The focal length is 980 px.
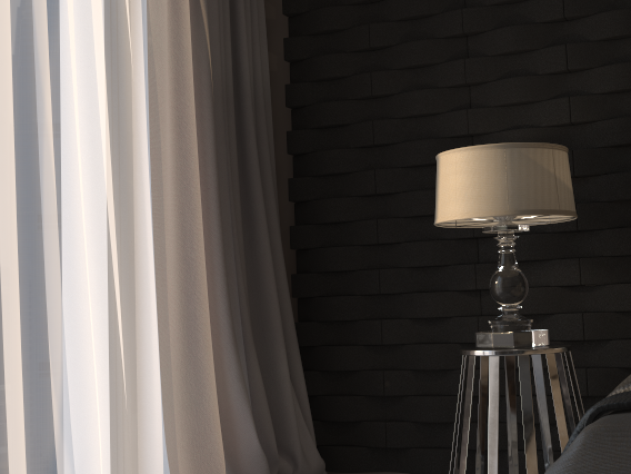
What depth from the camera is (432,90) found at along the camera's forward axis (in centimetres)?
381

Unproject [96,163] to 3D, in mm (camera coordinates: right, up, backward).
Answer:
(-647, 220, -2937)

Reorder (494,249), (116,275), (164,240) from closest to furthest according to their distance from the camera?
(116,275) → (164,240) → (494,249)

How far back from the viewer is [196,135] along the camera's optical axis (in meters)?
3.42

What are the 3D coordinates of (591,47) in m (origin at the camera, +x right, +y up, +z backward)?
(1.02, 0.70, -3.54)

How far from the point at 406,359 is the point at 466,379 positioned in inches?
24.4

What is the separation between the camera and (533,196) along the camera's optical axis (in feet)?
9.68

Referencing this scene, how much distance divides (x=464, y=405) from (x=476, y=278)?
2.02 ft

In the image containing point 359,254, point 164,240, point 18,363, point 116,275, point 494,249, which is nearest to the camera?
point 18,363

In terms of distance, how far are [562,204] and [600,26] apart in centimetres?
90

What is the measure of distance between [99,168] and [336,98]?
1367mm

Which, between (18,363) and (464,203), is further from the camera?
(464,203)

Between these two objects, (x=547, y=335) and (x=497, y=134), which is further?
(x=497, y=134)

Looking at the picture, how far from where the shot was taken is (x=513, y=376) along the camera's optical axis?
3.31 metres

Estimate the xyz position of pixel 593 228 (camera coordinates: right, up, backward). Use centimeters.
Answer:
(101, 3, -350)

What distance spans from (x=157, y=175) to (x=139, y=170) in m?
0.10

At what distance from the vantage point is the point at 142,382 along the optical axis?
317 cm

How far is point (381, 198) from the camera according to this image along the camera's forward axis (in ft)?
12.9

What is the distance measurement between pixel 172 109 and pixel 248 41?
76 cm

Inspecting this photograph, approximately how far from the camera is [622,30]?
11.4 feet

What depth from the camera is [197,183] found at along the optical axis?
339 centimetres

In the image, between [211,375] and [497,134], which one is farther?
[497,134]

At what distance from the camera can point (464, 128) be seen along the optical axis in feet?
12.3
